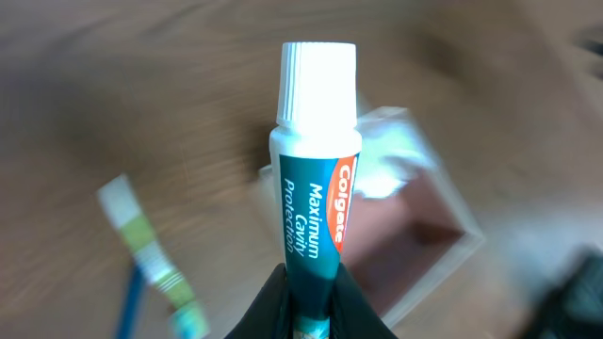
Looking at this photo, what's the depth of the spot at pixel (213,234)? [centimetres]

About 35.9 centimetres from the camera.

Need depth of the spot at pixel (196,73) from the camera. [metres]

About 0.413 metres from the camera.

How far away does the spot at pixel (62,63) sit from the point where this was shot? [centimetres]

About 35.8 centimetres.

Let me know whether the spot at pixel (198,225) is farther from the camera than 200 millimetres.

Yes.

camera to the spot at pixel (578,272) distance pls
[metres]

The camera is 0.543 metres from the spot at pixel (578,272).

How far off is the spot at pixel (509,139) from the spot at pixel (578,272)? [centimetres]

About 26.5 centimetres, straight-line.

